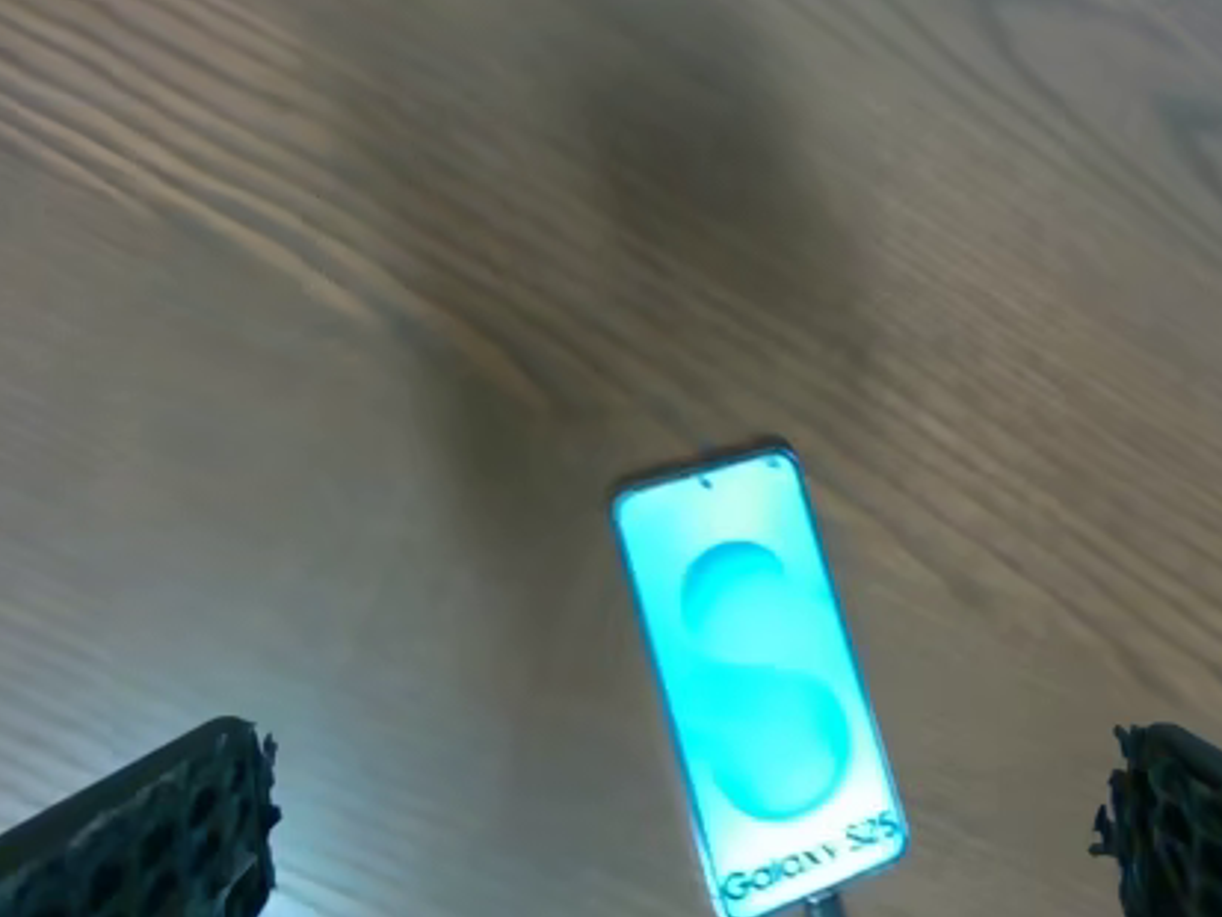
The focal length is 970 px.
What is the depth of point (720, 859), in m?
0.308
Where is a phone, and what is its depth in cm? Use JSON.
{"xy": [803, 826], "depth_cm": 31.7}
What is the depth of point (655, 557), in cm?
32.0
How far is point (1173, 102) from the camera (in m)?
0.437
